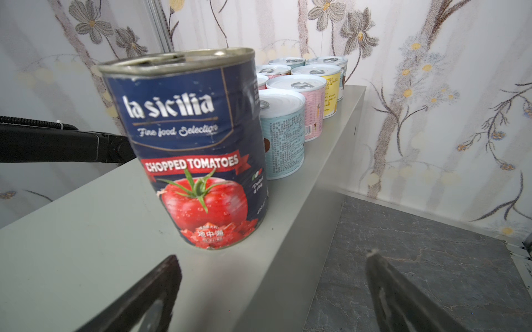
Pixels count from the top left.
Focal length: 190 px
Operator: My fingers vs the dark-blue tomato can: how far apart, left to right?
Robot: left: 36mm
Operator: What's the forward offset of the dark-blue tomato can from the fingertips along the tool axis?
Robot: about 21mm
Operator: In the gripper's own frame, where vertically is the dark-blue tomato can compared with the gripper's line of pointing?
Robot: up: 51mm
